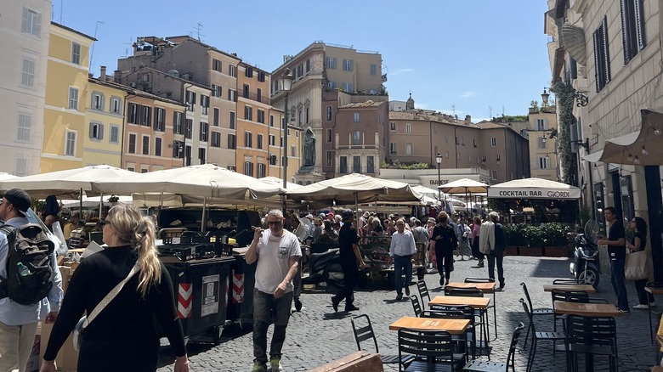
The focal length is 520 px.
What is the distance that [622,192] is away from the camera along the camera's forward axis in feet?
42.2

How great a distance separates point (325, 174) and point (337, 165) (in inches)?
83.6

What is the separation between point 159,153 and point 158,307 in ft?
141

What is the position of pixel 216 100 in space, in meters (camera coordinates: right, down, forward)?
(-10.99, -8.15, 49.25)

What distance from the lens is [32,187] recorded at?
11523 millimetres

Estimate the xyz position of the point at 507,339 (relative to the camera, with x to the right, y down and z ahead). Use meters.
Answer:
(2.51, 2.19, 7.37)

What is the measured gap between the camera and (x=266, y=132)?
5634cm

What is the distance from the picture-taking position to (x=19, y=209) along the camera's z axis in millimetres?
4441

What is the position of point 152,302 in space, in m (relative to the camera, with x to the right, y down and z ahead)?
(-1.02, 0.67, 2.95)

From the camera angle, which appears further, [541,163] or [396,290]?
[541,163]

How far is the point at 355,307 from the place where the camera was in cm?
973

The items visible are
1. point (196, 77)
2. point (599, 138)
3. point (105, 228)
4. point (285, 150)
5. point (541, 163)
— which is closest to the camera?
point (105, 228)

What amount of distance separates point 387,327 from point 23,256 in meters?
5.54

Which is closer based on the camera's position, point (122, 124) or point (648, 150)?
point (648, 150)

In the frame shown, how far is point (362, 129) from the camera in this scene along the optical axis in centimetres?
6047

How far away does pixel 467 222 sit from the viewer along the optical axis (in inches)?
1064

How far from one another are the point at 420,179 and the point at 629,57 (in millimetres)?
44761

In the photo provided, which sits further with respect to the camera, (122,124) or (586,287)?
(122,124)

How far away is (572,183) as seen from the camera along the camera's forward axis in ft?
86.0

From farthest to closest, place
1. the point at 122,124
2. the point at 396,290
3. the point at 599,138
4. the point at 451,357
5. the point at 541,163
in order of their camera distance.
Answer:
the point at 541,163, the point at 122,124, the point at 599,138, the point at 396,290, the point at 451,357

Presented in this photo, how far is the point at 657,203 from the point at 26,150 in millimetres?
33150

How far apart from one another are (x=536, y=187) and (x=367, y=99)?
149ft

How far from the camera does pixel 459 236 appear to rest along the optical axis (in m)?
21.3
